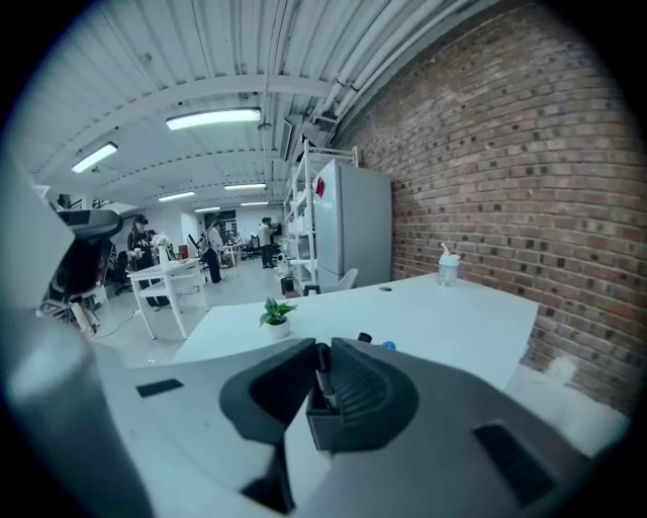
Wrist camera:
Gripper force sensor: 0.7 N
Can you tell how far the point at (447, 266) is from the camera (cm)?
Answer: 59.4 centimeters
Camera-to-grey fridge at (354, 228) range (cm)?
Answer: 111.0 centimeters
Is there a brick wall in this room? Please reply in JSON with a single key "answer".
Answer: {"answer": "yes"}
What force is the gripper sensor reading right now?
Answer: The gripper force sensor reads 0.7 N.
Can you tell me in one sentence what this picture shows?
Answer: A wide-angle view over a dark-tipped gripper shows a white table with a small potted plant and a white container on it, beside a brick wall, with a fridge, shelves and a few people in the room beyond.
